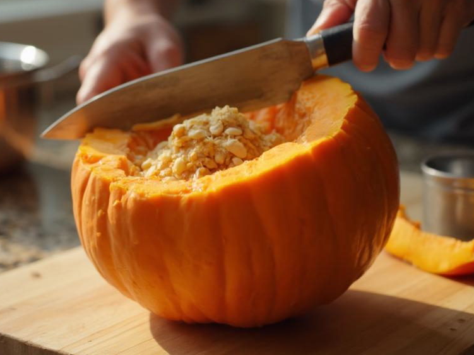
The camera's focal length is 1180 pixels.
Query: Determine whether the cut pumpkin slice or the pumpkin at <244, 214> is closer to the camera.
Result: the pumpkin
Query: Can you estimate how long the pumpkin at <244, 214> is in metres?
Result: 0.210 m
